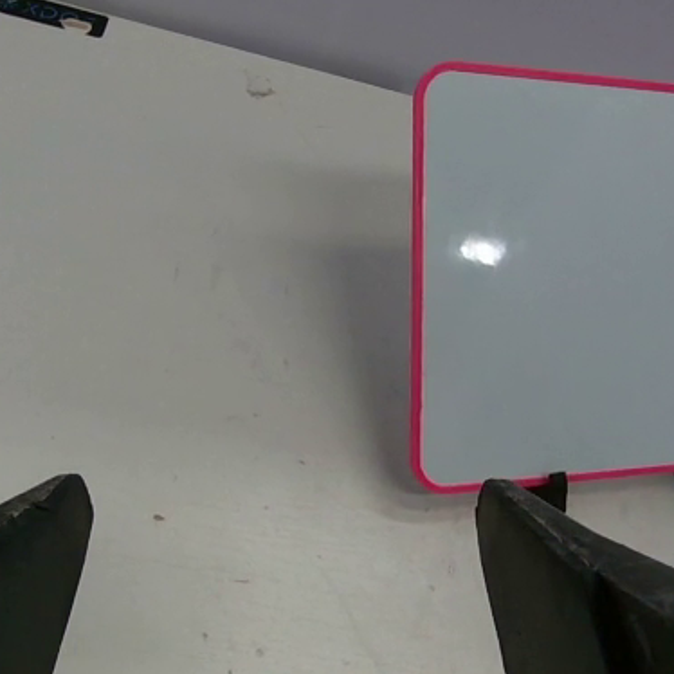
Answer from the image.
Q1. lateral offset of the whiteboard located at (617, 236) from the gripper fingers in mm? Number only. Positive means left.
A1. -222

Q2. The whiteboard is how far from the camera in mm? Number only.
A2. 495

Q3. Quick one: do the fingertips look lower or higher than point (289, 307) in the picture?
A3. lower

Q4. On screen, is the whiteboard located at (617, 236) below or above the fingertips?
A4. above

